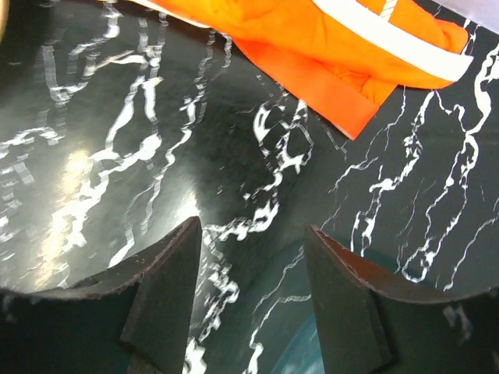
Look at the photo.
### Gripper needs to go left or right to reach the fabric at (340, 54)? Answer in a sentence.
To line up with the fabric, the gripper must shift right.

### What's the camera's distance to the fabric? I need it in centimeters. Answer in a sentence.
Along the camera's viewing axis, the fabric is 21.5 cm out.

